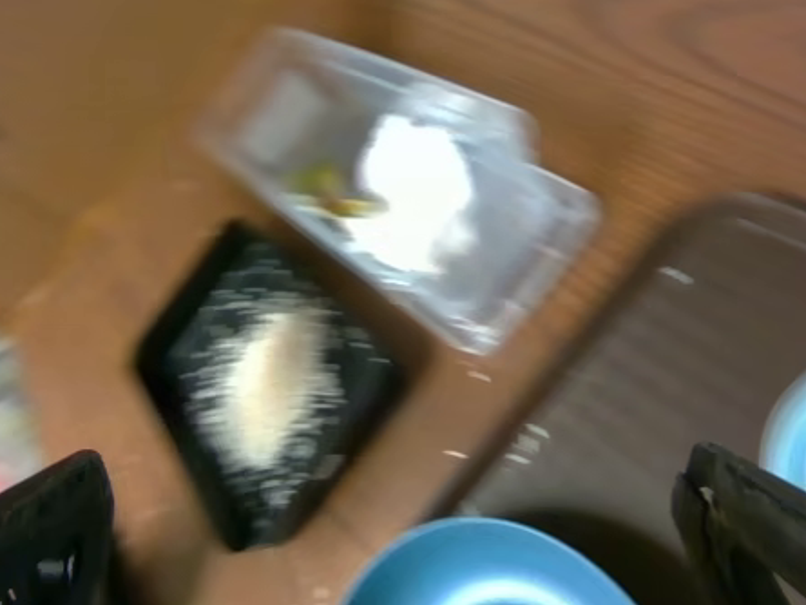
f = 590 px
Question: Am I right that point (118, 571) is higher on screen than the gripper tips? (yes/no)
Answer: no

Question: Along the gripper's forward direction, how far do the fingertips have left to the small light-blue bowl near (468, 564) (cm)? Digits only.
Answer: 16.4

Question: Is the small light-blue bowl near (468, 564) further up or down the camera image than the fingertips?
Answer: down

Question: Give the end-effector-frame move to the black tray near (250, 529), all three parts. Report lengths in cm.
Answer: left 10.5, down 29.2, forward 26.2

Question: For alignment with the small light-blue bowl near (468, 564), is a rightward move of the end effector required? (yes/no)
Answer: yes

